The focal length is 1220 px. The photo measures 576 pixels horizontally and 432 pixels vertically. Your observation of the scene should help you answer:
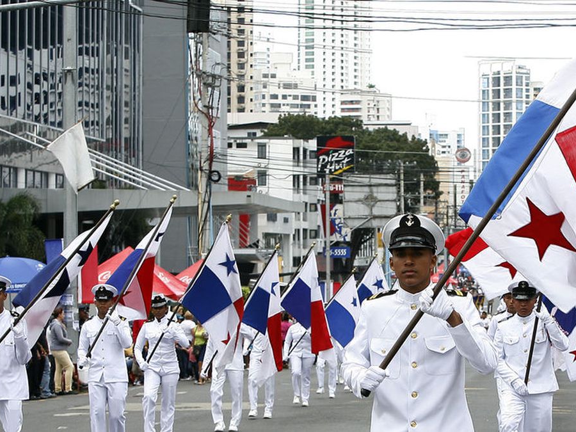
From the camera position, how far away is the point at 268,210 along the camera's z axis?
51477mm

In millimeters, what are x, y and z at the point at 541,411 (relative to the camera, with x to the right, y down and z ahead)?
(2440, 1882, 11746)

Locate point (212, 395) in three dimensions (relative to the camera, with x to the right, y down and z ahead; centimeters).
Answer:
(-103, 244, 1654)

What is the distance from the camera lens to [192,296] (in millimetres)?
15597

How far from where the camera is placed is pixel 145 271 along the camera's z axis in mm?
14742

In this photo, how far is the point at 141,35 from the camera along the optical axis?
188ft

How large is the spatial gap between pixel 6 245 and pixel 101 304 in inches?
948

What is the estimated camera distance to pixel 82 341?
1371 cm

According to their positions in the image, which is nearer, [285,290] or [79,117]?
[285,290]

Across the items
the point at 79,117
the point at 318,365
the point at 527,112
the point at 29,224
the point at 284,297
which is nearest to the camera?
the point at 527,112

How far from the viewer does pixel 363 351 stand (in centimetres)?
635

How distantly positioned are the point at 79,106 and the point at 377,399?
43703 mm

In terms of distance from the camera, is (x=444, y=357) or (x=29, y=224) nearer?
(x=444, y=357)

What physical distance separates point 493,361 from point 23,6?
11782mm

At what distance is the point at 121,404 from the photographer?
13.3 meters

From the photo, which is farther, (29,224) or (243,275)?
(243,275)

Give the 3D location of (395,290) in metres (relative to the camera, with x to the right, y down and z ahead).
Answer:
(0.57, 0.39, 6.42)

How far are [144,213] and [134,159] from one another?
11.5 meters

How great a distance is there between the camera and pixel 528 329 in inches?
477

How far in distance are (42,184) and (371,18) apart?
25.4 m

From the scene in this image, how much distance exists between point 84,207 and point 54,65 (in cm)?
664

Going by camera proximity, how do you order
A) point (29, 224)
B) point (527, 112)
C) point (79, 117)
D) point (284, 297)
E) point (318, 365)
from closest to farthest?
point (527, 112) → point (284, 297) → point (318, 365) → point (29, 224) → point (79, 117)

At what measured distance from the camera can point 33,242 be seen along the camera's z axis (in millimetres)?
37066
